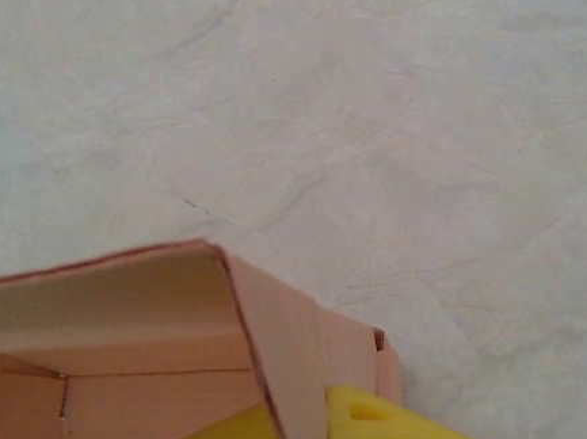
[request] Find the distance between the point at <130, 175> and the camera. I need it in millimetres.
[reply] 289
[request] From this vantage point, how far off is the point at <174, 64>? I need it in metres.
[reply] 0.314
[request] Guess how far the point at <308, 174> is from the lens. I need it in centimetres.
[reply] 25.8
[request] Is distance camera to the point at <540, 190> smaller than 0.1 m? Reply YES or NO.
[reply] NO
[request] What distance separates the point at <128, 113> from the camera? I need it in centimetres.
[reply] 30.8
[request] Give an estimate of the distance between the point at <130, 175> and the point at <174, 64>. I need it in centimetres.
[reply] 7.4
